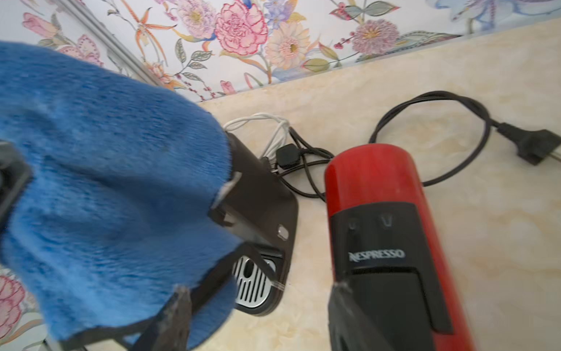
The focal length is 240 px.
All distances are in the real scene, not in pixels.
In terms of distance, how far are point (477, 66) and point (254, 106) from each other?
462mm

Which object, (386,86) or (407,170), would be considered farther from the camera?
(386,86)

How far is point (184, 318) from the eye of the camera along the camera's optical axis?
0.09m

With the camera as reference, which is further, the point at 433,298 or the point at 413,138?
the point at 413,138

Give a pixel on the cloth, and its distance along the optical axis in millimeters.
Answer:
(87, 181), 93 millimeters

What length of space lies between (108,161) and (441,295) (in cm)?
18.7

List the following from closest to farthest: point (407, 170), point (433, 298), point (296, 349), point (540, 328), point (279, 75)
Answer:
1. point (433, 298)
2. point (407, 170)
3. point (540, 328)
4. point (296, 349)
5. point (279, 75)

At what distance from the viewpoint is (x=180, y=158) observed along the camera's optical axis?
0.12 metres

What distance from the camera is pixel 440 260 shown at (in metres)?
0.16

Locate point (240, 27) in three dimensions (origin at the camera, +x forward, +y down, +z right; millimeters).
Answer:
(576, -338, -99)

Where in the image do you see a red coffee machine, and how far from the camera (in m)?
[378,196], 0.189 m

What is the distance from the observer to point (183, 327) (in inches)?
3.34

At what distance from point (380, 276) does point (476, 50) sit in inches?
18.04

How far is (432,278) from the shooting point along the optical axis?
0.508 ft

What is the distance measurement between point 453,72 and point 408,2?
0.14 metres

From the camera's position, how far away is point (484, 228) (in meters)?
0.32

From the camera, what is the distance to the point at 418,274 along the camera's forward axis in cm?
15.6

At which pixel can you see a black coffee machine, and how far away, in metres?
(257, 204), 0.335 metres

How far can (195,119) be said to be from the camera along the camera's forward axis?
0.12m

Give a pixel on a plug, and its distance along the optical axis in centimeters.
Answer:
(529,144), 31.2 centimeters

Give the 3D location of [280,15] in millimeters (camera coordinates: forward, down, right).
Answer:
(526, -330, -2)
